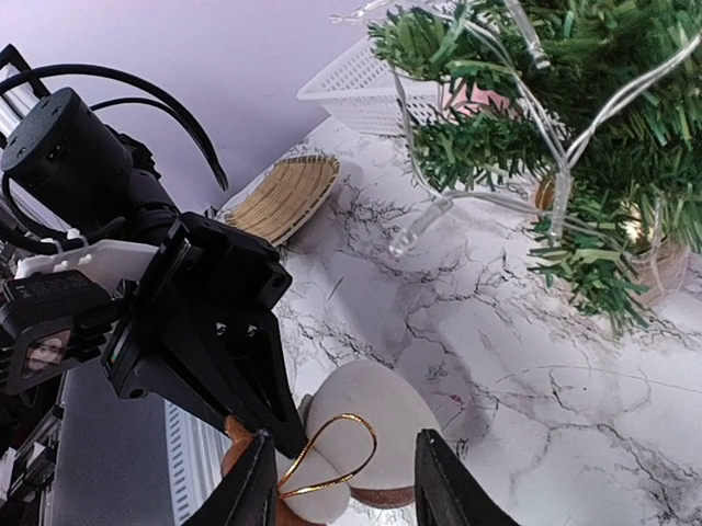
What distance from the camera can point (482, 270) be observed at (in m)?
0.29

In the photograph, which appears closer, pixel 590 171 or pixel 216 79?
pixel 590 171

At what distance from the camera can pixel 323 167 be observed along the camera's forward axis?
50.8cm

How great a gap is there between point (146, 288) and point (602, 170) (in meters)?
0.22

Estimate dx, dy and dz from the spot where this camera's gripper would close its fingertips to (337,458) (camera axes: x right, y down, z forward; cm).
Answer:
(-0.3, 3.2, 5.2)

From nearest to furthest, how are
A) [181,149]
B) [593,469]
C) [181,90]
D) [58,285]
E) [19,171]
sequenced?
1. [58,285]
2. [19,171]
3. [593,469]
4. [181,90]
5. [181,149]

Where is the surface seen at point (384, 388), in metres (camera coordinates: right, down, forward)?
(0.021, 0.064, 0.181)

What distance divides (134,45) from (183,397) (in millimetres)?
682

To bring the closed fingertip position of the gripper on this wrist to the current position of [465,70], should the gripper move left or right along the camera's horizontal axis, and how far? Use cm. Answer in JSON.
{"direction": "right", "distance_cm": 3.6}

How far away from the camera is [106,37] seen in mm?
516

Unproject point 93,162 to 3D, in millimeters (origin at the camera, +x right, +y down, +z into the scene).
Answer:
(-127, -50, 161)

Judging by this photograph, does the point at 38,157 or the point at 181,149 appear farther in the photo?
the point at 181,149

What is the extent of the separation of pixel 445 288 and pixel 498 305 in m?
0.05

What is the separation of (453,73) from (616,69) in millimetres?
49

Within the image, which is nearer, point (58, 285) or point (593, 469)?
point (58, 285)

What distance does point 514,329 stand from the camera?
24.5cm

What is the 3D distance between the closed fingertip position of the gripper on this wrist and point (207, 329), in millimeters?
82

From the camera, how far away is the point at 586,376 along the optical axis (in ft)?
0.64

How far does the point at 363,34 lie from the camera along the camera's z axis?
0.68 meters

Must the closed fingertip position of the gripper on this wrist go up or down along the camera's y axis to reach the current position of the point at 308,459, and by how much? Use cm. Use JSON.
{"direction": "down", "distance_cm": 3.0}

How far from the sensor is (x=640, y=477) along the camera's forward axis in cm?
13.7

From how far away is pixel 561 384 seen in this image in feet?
0.66

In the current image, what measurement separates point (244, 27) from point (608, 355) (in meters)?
0.73

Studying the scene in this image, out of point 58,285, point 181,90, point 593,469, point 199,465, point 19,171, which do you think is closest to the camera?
point 58,285

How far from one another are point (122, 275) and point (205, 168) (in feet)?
2.10

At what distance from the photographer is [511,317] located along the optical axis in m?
0.25

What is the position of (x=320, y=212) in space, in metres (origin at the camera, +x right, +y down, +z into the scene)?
(-0.027, -0.062, 0.489)
